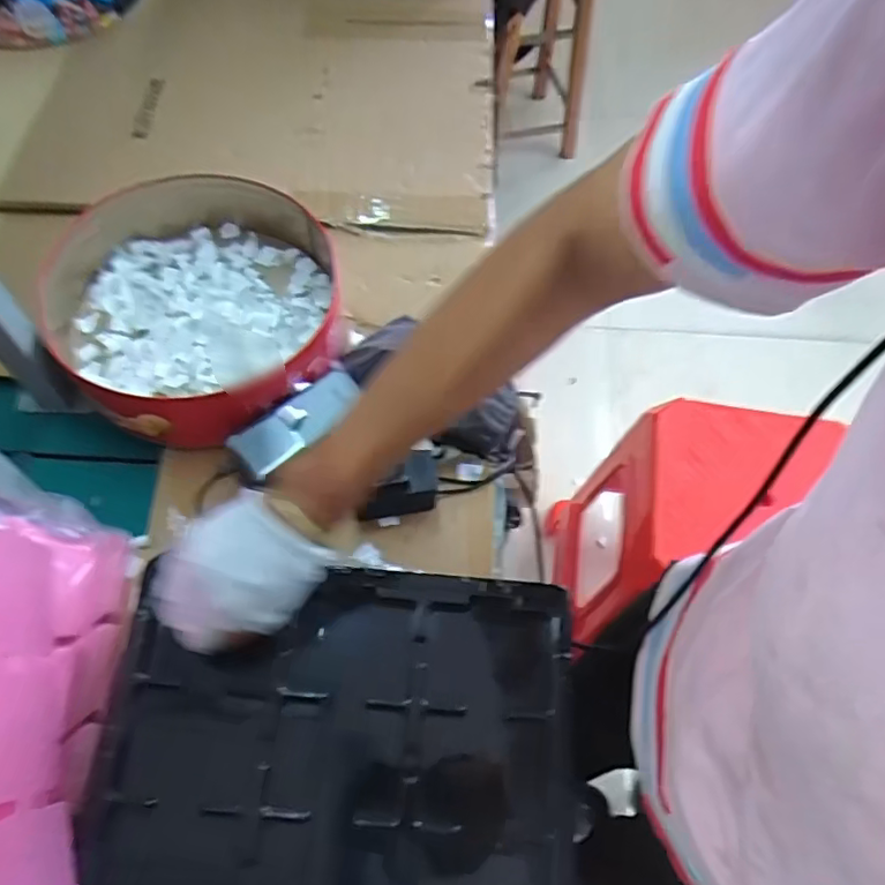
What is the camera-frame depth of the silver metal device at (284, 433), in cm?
61.5
